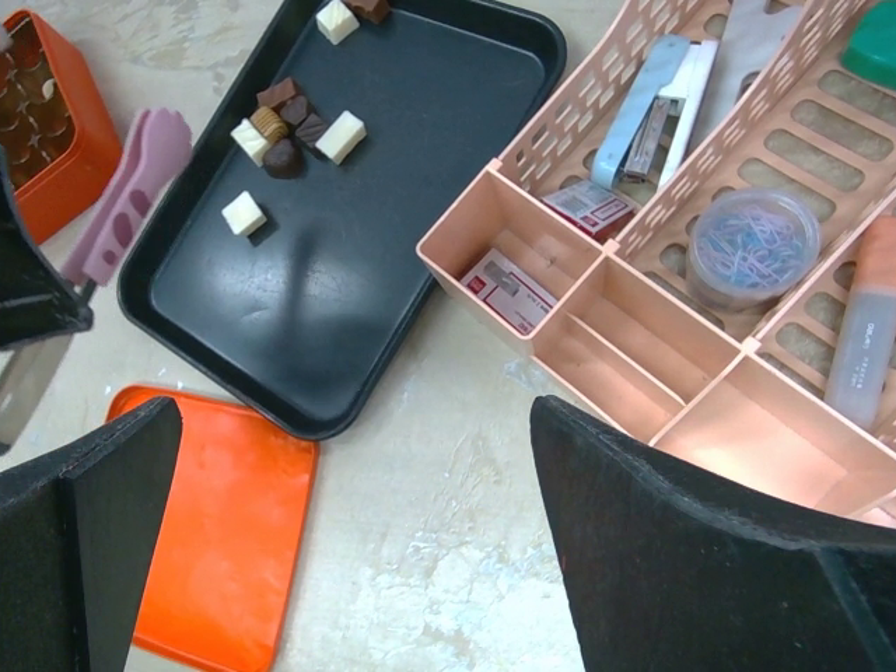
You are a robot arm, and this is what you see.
- Nudging the black tray @ (284, 307) so it sits further from the image's vertical centre line means moving it which way, right or left?
[a] left [b] right
- a
- Splitting the image with a vertical line between the chocolate @ (284, 157) and the orange-capped stick @ (886, 252), is the orange-capped stick @ (886, 252) in the right or left part?
[a] left [b] right
- b
- If the arm reached for the image centre instead of the chocolate @ (284, 157), which way would it be off from the chocolate @ (284, 157), right or left?
[a] right [b] left
- a
- If the orange-capped stick @ (886, 252) and the chocolate @ (284, 157) were slid sideways until both sat on one line of sight from the camera, which would block the view of the other, the orange-capped stick @ (886, 252) or the chocolate @ (284, 157)?
[a] the chocolate [b] the orange-capped stick
- b
- Would a person facing the camera need to reach to their right to get the peach organizer @ (861, 476)?
[a] no [b] yes
- a
- Suppose one were moved onto the camera's line of sight to the other, both keeping their distances. Which of the orange-capped stick @ (886, 252) or the chocolate @ (284, 157) would do the blocking?
[a] the chocolate [b] the orange-capped stick
- b
